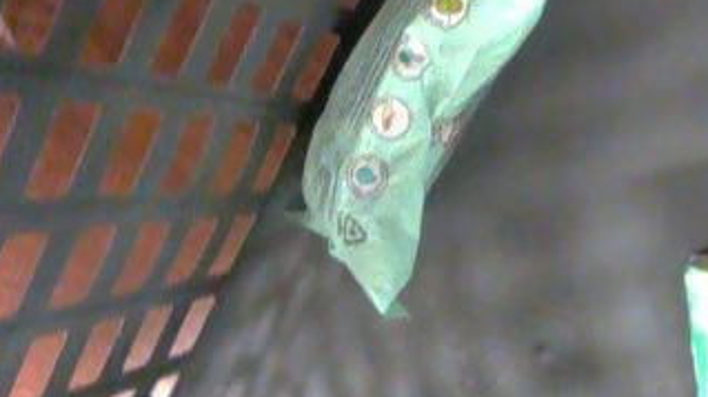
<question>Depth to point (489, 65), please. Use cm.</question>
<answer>19.9 cm</answer>
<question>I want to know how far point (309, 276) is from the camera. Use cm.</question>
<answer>28.4 cm</answer>
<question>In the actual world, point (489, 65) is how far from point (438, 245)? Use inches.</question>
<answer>3.4 in</answer>
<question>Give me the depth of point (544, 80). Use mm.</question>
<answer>246 mm</answer>
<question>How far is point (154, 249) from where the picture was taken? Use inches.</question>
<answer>9.0 in</answer>
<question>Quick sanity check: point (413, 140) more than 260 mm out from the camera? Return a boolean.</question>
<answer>False</answer>
